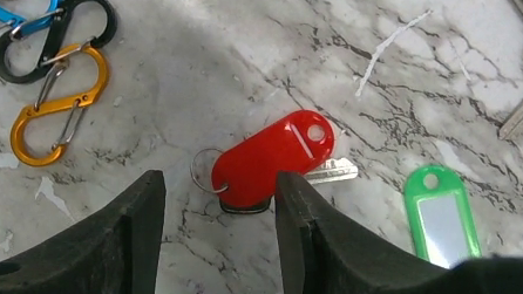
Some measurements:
(1) For a person standing opposite the camera and facing it, which side of the red-tagged key seen at [273, 158] is the green-tagged key seen at [440, 220] on from their point of view, right or left?
(A) right (B) left
Solution: B
(2) If paint floods the photo upward from the bottom, does the green-tagged key seen at [440, 220] stay clear of it longer than the red-tagged key seen at [273, 158]?
(A) yes (B) no
Solution: B
(3) If you spun the picture half a turn, which of the green-tagged key seen at [440, 220] or the red-tagged key seen at [273, 158] would sit higher in the frame?
(A) the green-tagged key (B) the red-tagged key
Solution: A
(4) Suppose a straight sweep across the picture passes the green-tagged key seen at [440, 220] and then the red-tagged key seen at [273, 158]. Does it end on the left or right side?
(A) left (B) right
Solution: A
